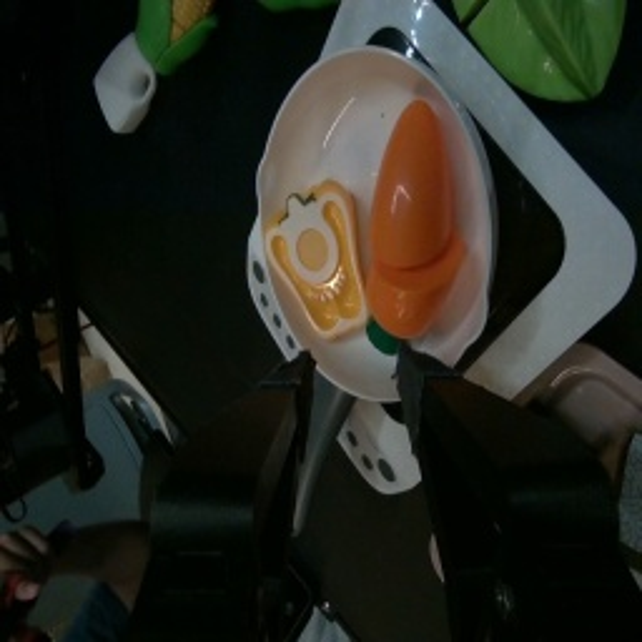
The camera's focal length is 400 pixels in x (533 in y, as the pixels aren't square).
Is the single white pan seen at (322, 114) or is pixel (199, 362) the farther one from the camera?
Pixel (199, 362)
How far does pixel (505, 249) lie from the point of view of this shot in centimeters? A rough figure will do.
16 cm
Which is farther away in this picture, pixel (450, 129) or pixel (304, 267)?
Pixel (304, 267)
